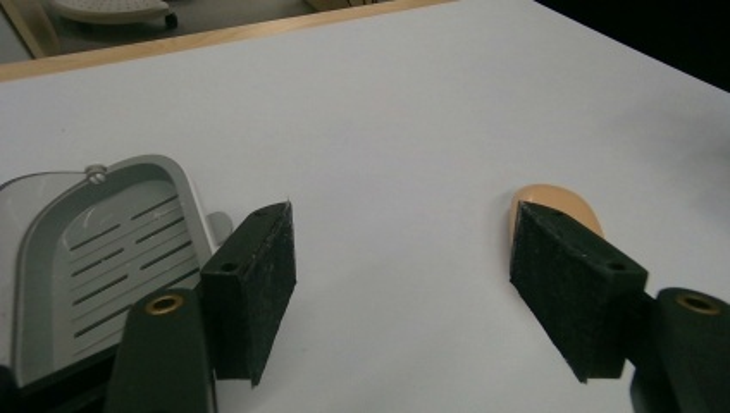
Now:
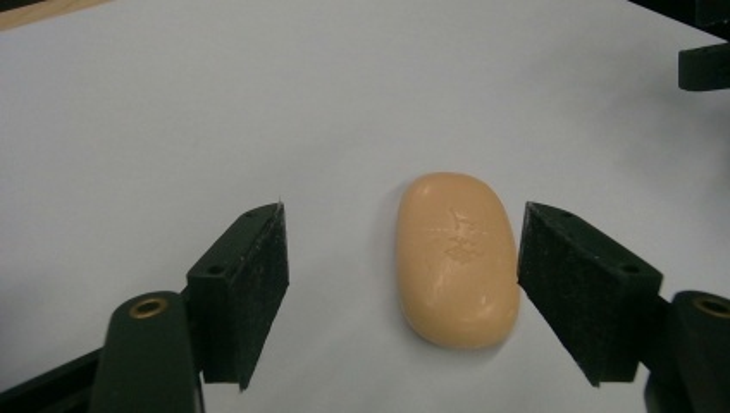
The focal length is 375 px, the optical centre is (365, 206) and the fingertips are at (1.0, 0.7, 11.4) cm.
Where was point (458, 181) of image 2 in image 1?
[557, 192]
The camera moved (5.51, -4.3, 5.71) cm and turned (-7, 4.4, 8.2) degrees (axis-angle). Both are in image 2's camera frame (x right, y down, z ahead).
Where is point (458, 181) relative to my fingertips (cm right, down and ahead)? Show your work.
In image 1: (557, 192)
Lens distortion: small
With the camera's turn undone = (557, 192) rotated by (7, -4.4, -8.2) degrees = (518, 122)
Parallax in x = 518 - 458 = 60 px
Pixels from centre = 518 - 365 = 153 px
Depth = (focal length * move right - pixels from centre * move ahead) / parallax = (375 * 5.51 - 153 * 5.71) / 60 = (2066.25 - 873.63) / 60 = 1192.62 / 60 = 19.9 cm
Right of the camera = (x - centre x) * depth / focal length = (458 - 365) * 19.9 / 375 = 4.9 cm
Down from the camera = (y - centre y) * depth / focal length = (181 - 206) * 19.9 / 375 = -1.3 cm
Offset = (right, down, depth) - fingertips = (4.9, -1.3, 19.9) - (1.0, 0.7, 11.4) = (3.9, -2.0, 8.5) cm
Is that point where the fingertips would close? no
